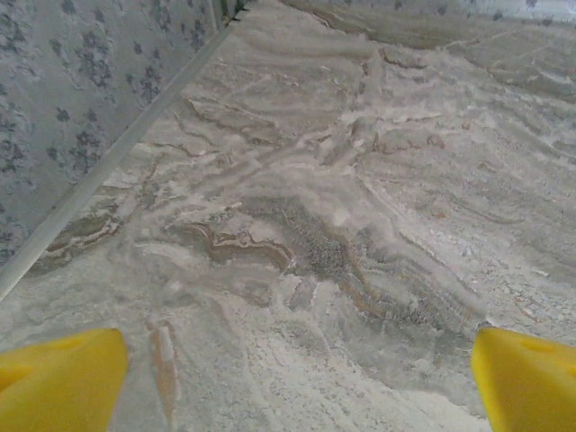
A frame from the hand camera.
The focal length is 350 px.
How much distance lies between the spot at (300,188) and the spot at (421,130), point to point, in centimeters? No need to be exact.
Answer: Roughly 12 centimeters.
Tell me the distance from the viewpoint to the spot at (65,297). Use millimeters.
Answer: Roughly 212 millimeters.
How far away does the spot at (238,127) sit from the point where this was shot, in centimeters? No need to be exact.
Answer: Roughly 30 centimeters.
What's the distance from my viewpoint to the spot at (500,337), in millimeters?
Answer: Roughly 82 millimeters.
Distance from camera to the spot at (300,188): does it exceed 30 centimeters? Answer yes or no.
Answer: No.
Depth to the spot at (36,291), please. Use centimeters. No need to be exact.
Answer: Roughly 22 centimeters.
